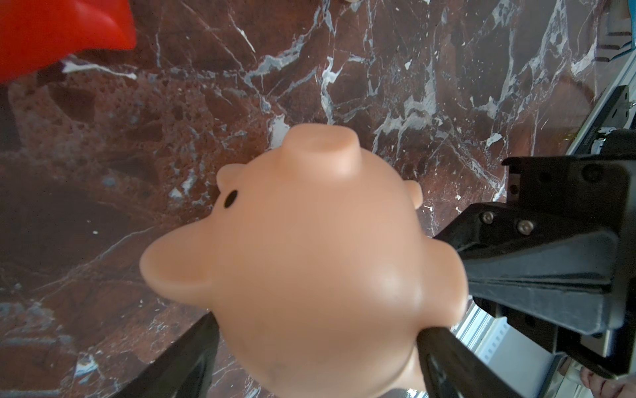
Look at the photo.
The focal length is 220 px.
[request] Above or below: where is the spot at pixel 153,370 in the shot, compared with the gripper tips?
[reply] below
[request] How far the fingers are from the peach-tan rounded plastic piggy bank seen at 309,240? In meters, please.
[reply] 0.048
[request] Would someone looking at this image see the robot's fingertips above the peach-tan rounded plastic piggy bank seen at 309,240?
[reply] no
